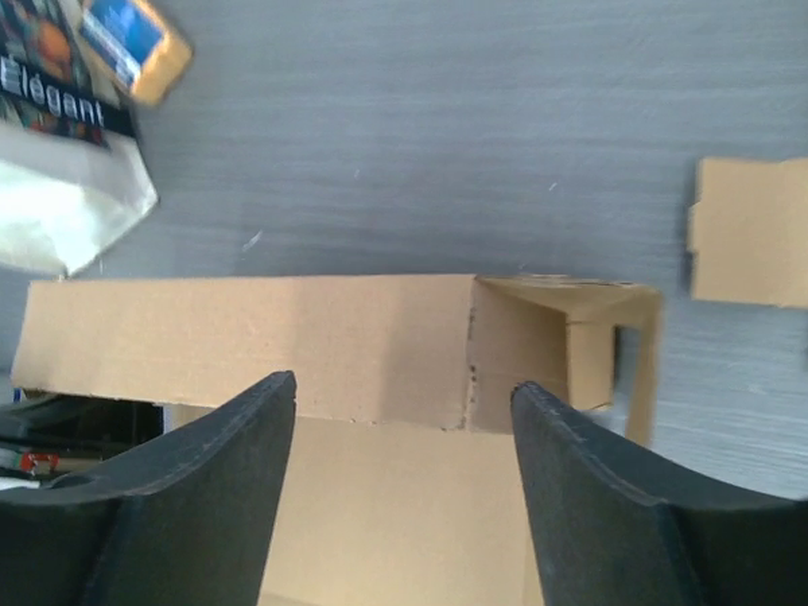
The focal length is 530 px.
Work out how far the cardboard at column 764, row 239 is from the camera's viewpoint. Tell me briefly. 31.2 centimetres from the camera.
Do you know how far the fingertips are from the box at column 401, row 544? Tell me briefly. Roughly 29.8 centimetres.
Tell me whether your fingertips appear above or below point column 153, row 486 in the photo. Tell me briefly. The fingertips appear above point column 153, row 486 in the photo.
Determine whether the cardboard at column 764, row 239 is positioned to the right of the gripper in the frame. Yes.
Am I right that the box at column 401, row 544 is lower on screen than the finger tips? Yes.
